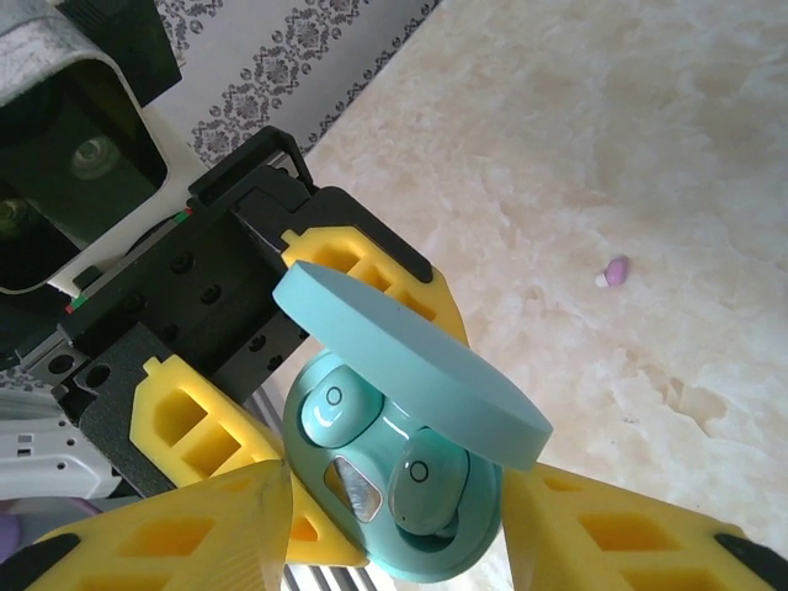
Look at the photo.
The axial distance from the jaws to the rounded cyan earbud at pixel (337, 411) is 0.018 m.
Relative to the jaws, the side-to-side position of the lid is 0.004 m right.
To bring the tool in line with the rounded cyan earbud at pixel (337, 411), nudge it left.
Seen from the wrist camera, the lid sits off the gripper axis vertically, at 0.032 m up.
